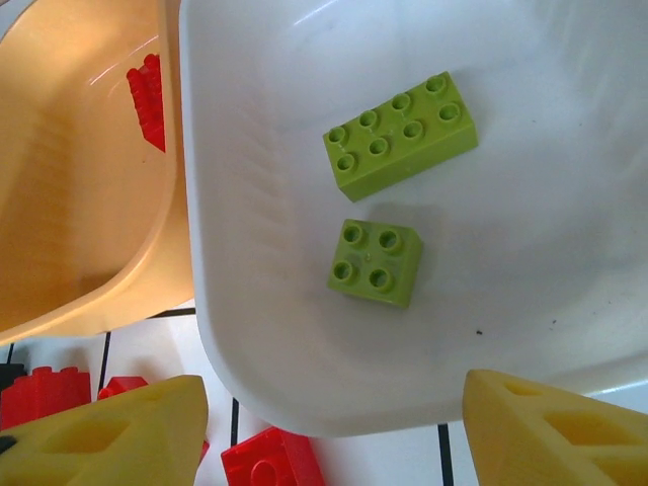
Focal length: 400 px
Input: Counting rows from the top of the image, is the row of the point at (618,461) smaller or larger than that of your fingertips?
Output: larger
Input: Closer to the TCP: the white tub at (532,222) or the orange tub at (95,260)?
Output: the white tub
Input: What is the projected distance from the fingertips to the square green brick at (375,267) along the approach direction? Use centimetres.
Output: approx. 7 centimeters
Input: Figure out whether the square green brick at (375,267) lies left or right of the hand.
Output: right
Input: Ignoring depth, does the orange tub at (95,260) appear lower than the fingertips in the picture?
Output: no
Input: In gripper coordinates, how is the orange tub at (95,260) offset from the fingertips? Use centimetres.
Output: 16 centimeters to the left, then 5 centimeters down, then 17 centimeters forward
